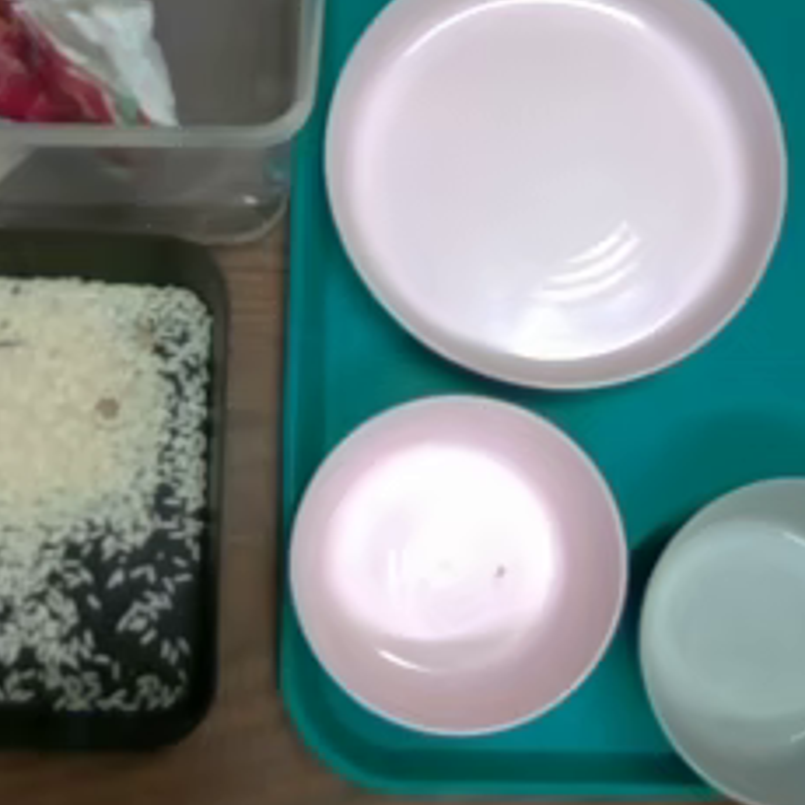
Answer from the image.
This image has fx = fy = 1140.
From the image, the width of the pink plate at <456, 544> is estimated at 12.0 cm.
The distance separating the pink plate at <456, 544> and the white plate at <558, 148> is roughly 17.0 cm.
